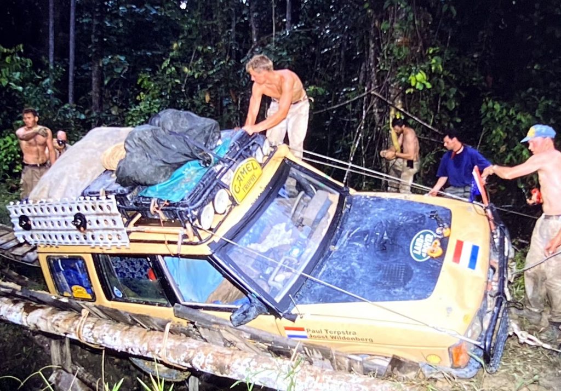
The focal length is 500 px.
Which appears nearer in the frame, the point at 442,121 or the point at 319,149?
the point at 442,121

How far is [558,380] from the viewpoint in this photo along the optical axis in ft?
11.0

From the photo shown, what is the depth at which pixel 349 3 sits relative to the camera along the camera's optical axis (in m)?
9.33

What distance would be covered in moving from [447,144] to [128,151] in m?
3.66

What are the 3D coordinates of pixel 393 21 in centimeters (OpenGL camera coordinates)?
(171, 265, -764)

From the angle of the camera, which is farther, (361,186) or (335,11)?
(335,11)

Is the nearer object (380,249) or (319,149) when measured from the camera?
(380,249)

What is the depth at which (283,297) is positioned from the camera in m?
3.52

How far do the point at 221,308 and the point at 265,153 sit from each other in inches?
54.9

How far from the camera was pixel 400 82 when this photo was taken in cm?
746

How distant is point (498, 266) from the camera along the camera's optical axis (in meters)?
3.62

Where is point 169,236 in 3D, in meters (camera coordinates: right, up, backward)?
(-0.83, -0.30, -3.72)

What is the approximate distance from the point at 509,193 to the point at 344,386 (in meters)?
5.42

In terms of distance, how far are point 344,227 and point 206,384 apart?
2138mm

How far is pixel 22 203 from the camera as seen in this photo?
175 inches

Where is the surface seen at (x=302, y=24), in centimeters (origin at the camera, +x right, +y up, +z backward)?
(47, 365, -1074)

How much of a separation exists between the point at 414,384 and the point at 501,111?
208 inches

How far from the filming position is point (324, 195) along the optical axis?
4.41m

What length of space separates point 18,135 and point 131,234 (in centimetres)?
444

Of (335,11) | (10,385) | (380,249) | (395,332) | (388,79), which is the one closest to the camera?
(395,332)

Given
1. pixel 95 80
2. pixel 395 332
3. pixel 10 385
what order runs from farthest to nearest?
pixel 95 80
pixel 10 385
pixel 395 332

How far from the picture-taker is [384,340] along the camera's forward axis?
323 cm

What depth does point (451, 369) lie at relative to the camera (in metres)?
3.10
